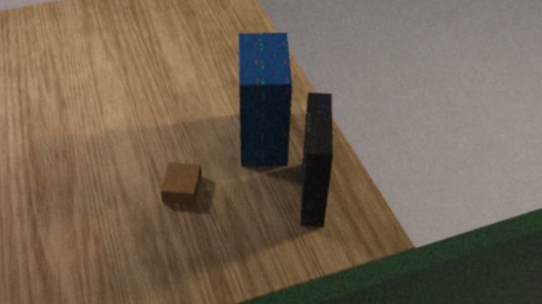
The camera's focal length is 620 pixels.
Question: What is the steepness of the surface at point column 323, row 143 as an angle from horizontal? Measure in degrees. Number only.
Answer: 0

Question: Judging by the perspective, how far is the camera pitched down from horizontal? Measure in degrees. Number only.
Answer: 47

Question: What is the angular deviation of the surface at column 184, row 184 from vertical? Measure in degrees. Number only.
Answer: 90

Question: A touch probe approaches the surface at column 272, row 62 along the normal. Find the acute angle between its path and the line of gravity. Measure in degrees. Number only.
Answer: 0

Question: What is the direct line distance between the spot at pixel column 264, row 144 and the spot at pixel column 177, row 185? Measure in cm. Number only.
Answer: 18.0

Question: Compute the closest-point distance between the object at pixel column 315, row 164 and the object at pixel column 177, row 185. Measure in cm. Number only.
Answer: 19.2

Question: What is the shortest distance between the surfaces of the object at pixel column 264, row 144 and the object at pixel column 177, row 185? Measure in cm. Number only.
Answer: 7.8

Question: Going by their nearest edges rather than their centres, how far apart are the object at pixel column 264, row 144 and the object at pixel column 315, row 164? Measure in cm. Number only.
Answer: 2.8

